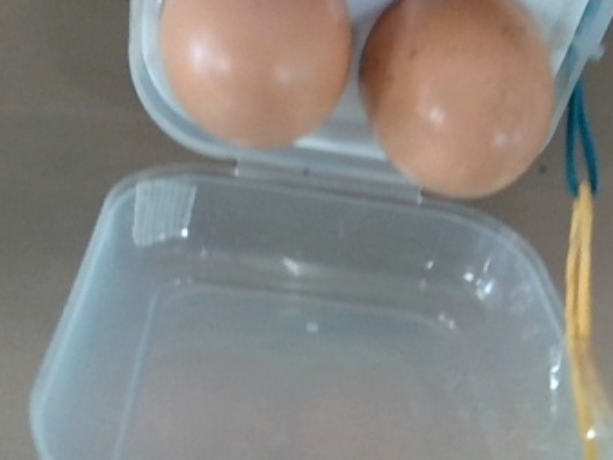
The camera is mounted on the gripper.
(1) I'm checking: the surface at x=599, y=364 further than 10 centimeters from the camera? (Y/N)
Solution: Y
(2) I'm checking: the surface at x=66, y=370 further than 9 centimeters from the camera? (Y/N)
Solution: Y
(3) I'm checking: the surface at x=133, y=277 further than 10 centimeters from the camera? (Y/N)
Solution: Y
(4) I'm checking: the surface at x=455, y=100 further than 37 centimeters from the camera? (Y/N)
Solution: N
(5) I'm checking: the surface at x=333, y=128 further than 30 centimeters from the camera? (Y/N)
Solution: N
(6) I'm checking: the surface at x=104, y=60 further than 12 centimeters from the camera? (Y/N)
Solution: Y
